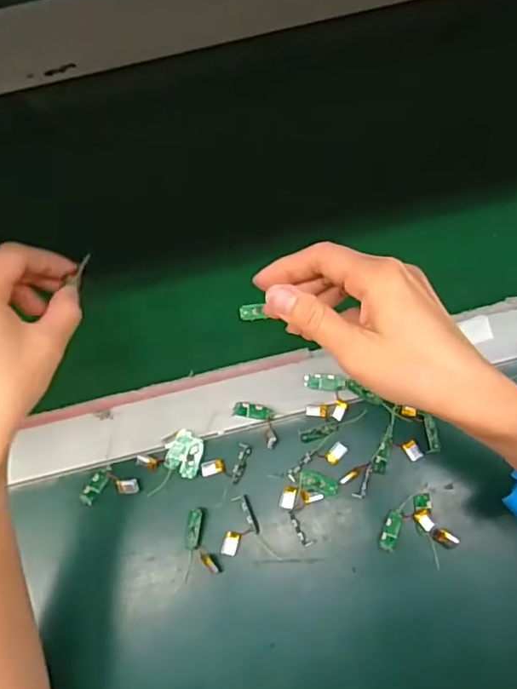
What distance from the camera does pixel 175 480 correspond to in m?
0.419

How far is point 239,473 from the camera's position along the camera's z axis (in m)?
0.411

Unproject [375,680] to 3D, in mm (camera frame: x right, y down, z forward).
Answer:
(79, 225, 358)

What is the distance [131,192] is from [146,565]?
72.0cm

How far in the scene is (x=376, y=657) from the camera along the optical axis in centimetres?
36.3

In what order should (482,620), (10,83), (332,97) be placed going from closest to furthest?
(482,620) → (10,83) → (332,97)

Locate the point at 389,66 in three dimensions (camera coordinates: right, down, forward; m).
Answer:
(0.141, -0.286, 0.604)

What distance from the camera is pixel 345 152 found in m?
0.645

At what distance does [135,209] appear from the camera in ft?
3.291

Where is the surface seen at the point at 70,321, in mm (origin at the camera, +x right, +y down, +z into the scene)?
(-108, -12, 365)

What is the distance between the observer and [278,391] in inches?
16.98

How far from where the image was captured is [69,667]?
41.4cm

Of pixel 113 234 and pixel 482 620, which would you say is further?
pixel 113 234

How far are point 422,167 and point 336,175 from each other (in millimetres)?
101

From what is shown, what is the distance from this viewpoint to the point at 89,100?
3.129 ft

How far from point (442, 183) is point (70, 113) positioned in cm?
62.2

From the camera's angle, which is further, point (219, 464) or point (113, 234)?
point (113, 234)

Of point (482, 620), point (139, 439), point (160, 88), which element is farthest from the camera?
point (160, 88)

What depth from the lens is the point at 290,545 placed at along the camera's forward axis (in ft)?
1.289

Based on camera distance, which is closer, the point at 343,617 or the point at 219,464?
the point at 343,617

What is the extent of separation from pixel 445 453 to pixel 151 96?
0.787m

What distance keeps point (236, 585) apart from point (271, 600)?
0.087 ft
